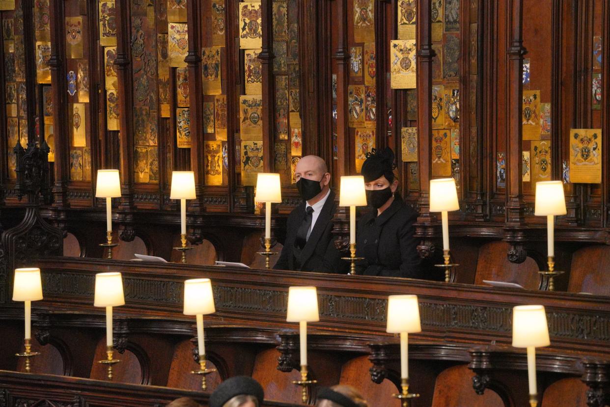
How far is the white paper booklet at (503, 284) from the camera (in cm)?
1260.9
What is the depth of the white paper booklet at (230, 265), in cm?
1570.7
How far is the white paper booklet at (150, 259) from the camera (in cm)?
1665.6
